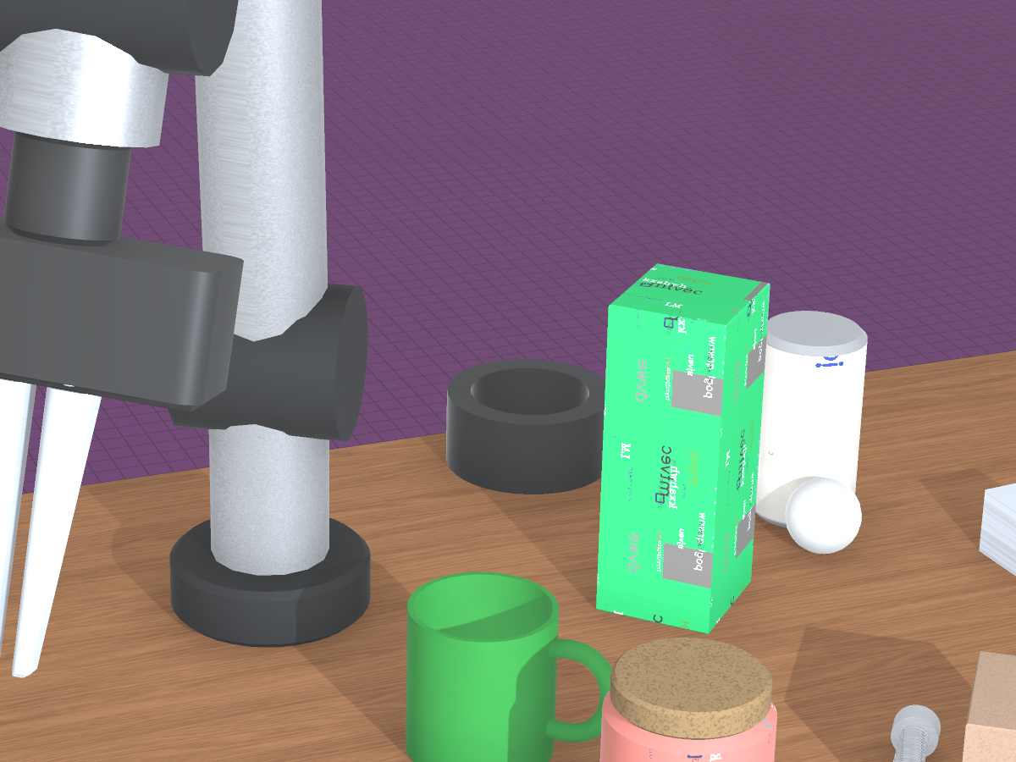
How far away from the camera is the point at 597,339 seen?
423.2 cm

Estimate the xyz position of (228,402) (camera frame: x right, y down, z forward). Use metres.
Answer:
(-0.153, 0.012, 1.550)

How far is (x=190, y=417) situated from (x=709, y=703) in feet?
1.24

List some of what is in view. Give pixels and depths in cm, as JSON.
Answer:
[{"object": "box", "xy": [681, 445], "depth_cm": 158.2}, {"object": "jar", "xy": [688, 704], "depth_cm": 133.2}]

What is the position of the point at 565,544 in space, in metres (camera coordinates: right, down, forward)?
(0.035, 0.099, 1.721)

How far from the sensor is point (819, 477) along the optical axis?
68.13 inches

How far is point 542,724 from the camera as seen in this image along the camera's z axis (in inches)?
57.77

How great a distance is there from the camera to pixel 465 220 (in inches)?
185.03

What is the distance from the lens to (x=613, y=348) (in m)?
1.58

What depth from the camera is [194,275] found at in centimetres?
109.3

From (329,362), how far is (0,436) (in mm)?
416

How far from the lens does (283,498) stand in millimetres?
1580

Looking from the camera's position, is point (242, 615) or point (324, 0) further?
point (324, 0)

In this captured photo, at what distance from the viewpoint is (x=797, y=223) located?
4725mm

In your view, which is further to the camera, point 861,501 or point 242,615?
point 861,501

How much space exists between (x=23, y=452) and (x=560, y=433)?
0.67 metres

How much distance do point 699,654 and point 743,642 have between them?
23.8cm

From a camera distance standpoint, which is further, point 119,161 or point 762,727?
point 762,727
